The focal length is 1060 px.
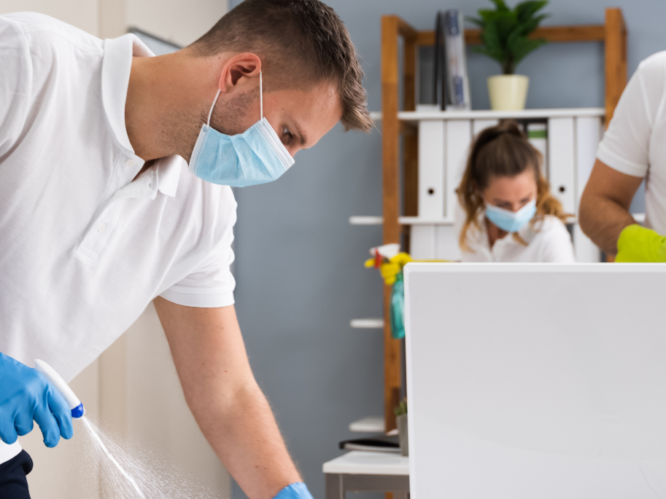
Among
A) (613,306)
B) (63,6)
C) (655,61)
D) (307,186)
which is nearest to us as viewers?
(613,306)

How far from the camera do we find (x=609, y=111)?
11.6 feet

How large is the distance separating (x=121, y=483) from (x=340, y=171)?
141cm

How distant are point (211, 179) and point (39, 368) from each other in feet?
1.27

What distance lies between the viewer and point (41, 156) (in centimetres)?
136

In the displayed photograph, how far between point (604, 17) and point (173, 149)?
266 centimetres

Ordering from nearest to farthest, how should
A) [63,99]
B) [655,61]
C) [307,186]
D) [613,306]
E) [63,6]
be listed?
[613,306] → [63,99] → [655,61] → [63,6] → [307,186]

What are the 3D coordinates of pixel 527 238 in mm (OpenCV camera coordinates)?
(577, -33, 3121)

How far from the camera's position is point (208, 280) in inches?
62.3

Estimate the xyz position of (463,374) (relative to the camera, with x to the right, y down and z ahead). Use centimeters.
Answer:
(12, 12, 100)

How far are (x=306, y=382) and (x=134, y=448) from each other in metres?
0.75

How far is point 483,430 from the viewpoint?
1006 mm

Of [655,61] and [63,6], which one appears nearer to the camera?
[655,61]

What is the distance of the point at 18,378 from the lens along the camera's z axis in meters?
1.17

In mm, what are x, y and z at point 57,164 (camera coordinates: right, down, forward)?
(-349, -107, 1380)

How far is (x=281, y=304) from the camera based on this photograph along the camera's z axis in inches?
158

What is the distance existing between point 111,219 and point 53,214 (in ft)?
0.24

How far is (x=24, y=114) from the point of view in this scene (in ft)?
4.31

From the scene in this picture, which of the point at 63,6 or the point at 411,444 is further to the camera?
the point at 63,6

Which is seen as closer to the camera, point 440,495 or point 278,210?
point 440,495

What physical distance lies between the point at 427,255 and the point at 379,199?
40 centimetres

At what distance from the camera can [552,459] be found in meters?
1.00

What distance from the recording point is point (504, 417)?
39.3 inches
